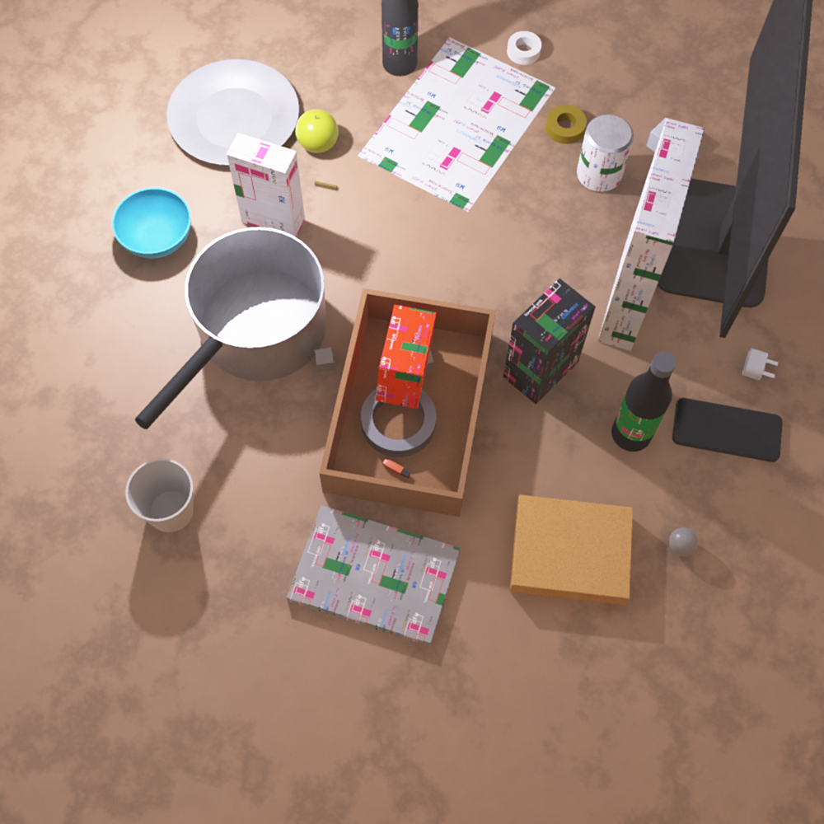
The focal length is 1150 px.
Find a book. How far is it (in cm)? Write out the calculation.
Location: (374, 575)
Edges: (303, 552), (444, 597)
Apparent size = sqrt((444 - 303)^2 + (597 - 552)^2) = 148 px
Physical size: about 20.5 cm
Distance from the camera = focal length * physical size / apparent size = 1150 * 20.5 / 148 = 159.3 cm
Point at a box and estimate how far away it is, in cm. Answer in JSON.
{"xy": [651, 232], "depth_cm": 148.1}
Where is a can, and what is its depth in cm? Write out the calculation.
Location: (605, 152)
Edges: (595, 190), (614, 116)
Apparent size = sqrt((614 - 595)^2 + (190 - 116)^2) = 76 px
Physical size: about 12.1 cm
Distance from the camera = focal length * physical size / apparent size = 1150 * 12.1 / 76 = 183.1 cm
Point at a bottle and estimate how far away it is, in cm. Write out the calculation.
Location: (644, 404)
Edges: (627, 391), (666, 411)
Apparent size = sqrt((666 - 627)^2 + (411 - 391)^2) = 44 px
Physical size: about 5.9 cm
Distance from the camera = focal length * physical size / apparent size = 1150 * 5.9 / 44 = 154.2 cm
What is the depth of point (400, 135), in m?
1.915
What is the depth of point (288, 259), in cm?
175.5
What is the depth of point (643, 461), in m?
1.677
